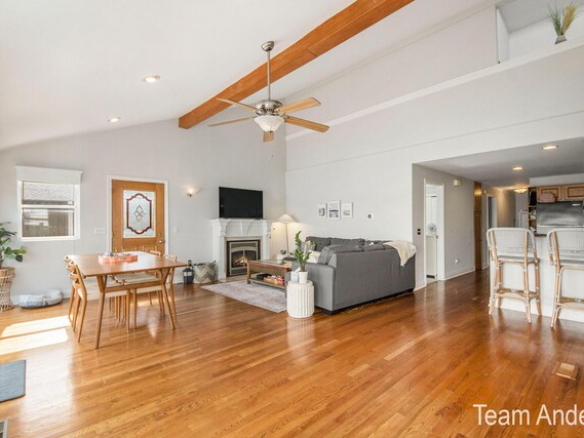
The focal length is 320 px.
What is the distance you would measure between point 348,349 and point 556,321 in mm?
2740

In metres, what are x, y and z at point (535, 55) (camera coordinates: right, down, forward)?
(3.31, -2.22, 4.32)

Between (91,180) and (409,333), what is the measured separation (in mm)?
5538

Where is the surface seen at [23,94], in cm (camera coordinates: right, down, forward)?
(-233, -108, 277)

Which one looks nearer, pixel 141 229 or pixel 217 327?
pixel 217 327

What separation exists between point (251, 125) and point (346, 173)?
8.72 ft

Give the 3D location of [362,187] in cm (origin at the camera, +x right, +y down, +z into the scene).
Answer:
(149, -67, 668)

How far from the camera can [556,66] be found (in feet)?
13.7

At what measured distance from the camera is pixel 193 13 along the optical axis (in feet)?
8.03

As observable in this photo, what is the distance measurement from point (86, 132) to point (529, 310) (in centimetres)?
700

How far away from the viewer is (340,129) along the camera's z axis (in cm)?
713

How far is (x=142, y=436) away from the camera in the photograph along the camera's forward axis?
6.03 ft

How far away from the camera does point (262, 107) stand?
11.1 feet

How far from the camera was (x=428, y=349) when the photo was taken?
305 centimetres

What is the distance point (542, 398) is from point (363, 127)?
5.42 m

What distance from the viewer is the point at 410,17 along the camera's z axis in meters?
4.93

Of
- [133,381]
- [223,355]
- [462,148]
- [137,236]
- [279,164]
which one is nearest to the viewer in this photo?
[133,381]

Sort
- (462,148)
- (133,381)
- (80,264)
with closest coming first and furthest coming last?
(133,381) < (80,264) < (462,148)

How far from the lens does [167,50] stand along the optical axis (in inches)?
114

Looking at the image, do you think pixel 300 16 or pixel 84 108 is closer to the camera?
pixel 300 16

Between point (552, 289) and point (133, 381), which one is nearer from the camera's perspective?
point (133, 381)

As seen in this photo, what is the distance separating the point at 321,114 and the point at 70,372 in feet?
21.8

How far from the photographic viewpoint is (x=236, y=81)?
4699 millimetres
